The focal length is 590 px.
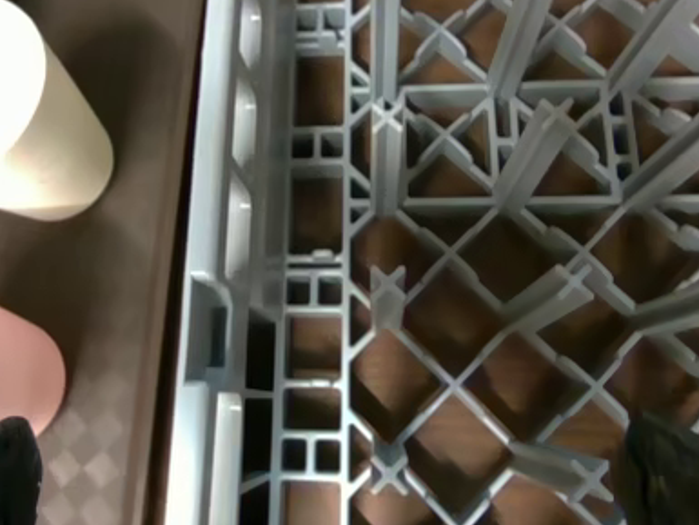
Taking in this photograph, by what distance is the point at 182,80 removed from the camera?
29.5cm

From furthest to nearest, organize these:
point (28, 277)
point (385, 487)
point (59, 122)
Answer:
point (28, 277)
point (385, 487)
point (59, 122)

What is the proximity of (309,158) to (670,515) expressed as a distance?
0.718 ft

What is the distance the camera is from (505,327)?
243 millimetres

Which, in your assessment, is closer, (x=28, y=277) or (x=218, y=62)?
(x=218, y=62)

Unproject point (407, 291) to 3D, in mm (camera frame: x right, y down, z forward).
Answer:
(25, 13, 260)

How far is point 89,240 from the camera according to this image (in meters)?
0.28

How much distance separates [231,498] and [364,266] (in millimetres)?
115

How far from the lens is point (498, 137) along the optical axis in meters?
0.26

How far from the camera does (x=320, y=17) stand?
28.2 cm

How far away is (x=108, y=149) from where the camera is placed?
276 millimetres

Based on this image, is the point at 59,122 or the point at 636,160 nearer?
the point at 59,122

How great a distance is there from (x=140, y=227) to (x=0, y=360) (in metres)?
0.10

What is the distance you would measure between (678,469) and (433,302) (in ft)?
0.58

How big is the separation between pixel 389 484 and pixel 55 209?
190 mm

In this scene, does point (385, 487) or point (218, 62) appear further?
point (385, 487)

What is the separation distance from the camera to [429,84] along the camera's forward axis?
0.28 metres

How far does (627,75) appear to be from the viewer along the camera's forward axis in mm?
253

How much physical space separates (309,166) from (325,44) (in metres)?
0.06

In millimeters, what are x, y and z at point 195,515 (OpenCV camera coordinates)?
(-41, 66, 154)

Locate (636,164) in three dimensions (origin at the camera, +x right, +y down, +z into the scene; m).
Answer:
(0.122, -0.042, 0.257)

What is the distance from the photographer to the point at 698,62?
0.888ft

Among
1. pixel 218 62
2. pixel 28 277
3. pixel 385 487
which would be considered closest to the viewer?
pixel 218 62
